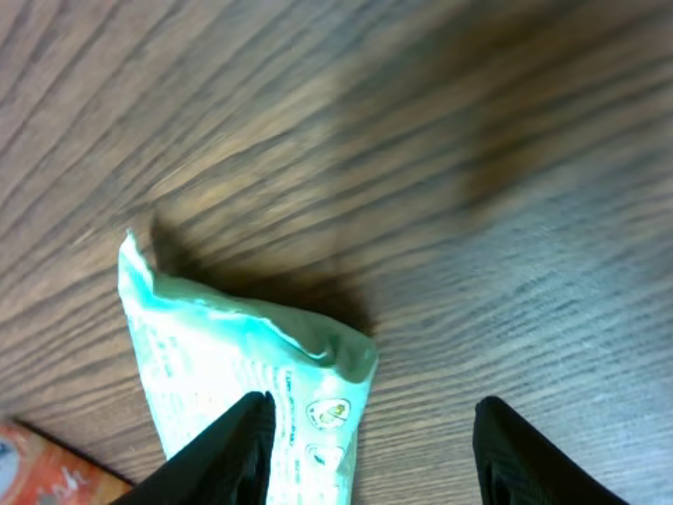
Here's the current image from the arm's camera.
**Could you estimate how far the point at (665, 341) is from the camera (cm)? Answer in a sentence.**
The point at (665, 341) has a depth from the camera of 11.5 cm.

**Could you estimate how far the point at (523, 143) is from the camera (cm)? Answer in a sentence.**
The point at (523, 143) has a depth from the camera of 10.1 cm.

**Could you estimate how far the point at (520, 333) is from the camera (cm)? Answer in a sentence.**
The point at (520, 333) has a depth from the camera of 12.6 cm.

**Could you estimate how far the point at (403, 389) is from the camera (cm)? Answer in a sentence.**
The point at (403, 389) has a depth from the camera of 14.9 cm.

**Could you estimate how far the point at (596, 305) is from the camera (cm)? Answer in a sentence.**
The point at (596, 305) has a depth from the camera of 11.5 cm.

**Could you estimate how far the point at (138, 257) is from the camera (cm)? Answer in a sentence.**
The point at (138, 257) has a depth from the camera of 14.5 cm.

